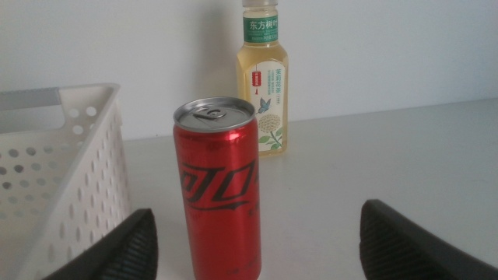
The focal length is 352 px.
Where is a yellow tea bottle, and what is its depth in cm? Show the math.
Location: (265, 78)
Edge pixels: (238, 78), (287, 78)
Span in pixels = 287 - 238 = 49 px
Real span ~ 6.1 cm
Depth = focal length * real span / span in pixels = 352 * 6.1 / 49 = 43.8 cm
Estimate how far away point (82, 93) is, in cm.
32.3
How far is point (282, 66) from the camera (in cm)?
42.2
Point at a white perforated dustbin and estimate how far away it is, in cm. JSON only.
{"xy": [53, 175], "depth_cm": 35.1}
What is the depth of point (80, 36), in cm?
46.0
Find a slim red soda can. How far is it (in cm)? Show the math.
Location: (220, 198)
Edge pixels: (182, 191), (258, 187)
Span in pixels = sqrt((258 - 182)**2 + (191 - 187)**2) = 76 px
Real span ~ 5.4 cm
Depth = focal length * real span / span in pixels = 352 * 5.4 / 76 = 25.0 cm
